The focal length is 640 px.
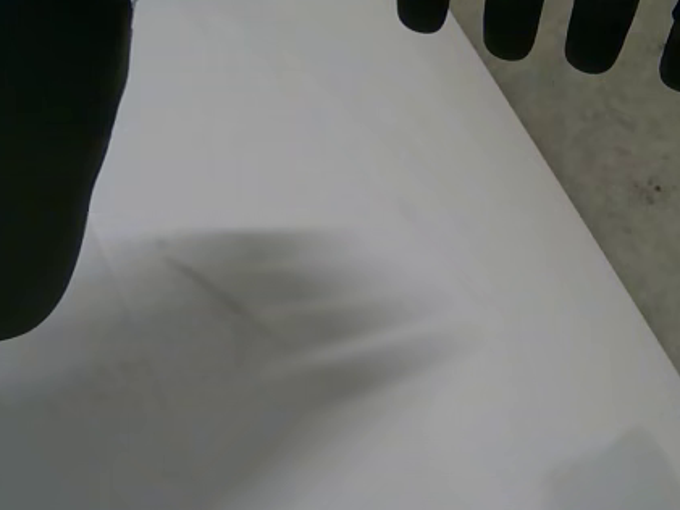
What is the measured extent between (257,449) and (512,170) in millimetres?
420

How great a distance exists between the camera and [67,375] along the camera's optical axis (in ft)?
0.584

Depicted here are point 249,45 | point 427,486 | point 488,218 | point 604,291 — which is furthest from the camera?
point 604,291

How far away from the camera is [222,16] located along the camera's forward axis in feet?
1.133

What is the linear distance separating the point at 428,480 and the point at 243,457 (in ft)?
0.287

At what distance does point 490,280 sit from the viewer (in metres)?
0.393

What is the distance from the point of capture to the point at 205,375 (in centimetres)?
20.9

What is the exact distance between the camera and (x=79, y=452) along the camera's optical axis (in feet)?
0.552

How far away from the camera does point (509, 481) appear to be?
0.287 metres

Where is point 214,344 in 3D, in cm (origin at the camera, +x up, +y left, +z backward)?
(-3.0, 4.2, -21.8)

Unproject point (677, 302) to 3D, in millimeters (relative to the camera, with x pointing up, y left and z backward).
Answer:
(-46, -329, -592)

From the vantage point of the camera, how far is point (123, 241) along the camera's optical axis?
0.217 metres

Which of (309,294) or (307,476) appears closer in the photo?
(307,476)

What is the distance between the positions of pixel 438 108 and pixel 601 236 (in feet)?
0.824

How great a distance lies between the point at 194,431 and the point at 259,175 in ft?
0.424

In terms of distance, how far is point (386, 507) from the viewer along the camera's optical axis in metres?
0.228

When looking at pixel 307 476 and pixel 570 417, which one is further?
pixel 570 417

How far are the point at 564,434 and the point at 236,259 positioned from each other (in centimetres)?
22.0

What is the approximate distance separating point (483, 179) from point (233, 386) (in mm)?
325

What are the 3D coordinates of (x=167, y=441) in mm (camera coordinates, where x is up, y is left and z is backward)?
(-54, 50, -186)

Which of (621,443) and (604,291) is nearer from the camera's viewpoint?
(621,443)

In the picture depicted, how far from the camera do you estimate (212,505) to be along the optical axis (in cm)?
18.4

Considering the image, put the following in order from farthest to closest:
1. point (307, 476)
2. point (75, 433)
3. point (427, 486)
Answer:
1. point (427, 486)
2. point (307, 476)
3. point (75, 433)
